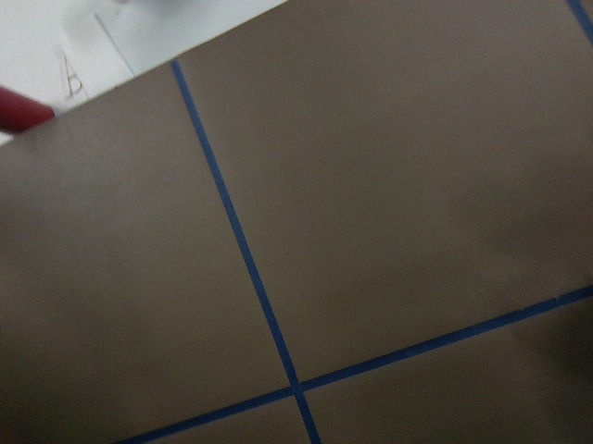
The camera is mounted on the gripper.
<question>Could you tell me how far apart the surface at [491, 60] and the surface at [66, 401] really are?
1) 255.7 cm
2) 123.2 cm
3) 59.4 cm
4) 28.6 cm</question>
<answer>3) 59.4 cm</answer>
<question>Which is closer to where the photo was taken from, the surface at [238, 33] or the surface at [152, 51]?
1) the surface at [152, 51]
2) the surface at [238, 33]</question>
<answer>2) the surface at [238, 33]</answer>
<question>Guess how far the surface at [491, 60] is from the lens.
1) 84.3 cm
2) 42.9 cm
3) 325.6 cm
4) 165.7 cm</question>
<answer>2) 42.9 cm</answer>
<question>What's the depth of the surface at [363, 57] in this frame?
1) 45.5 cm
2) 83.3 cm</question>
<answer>1) 45.5 cm</answer>
